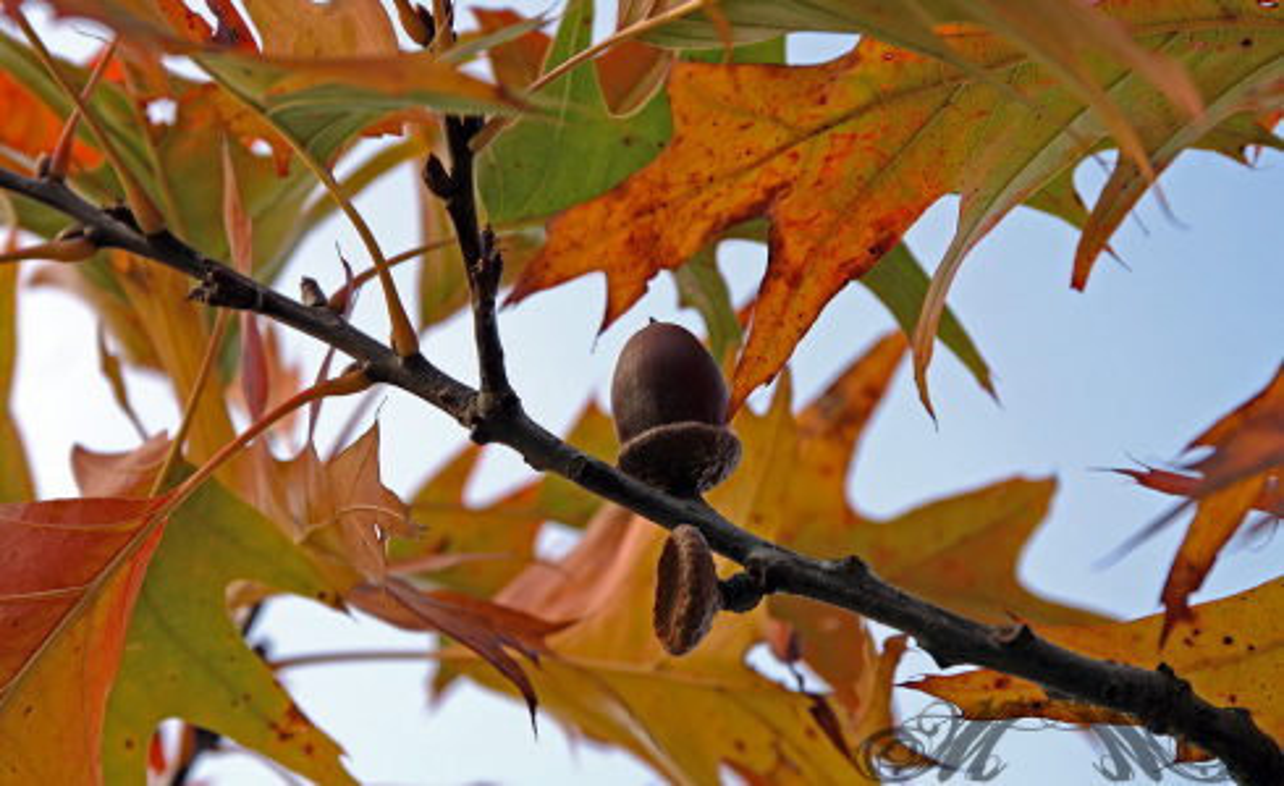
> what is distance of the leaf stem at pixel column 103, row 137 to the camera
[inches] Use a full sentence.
Measured from the camera, the leaf stem at pixel column 103, row 137 is 9.8 inches away.
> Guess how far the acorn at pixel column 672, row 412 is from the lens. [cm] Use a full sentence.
Looking through the camera, the acorn at pixel column 672, row 412 is about 25.7 centimetres away.
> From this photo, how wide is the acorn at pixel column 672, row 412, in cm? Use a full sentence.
The span of the acorn at pixel column 672, row 412 from edge to edge is 1.4 centimetres.
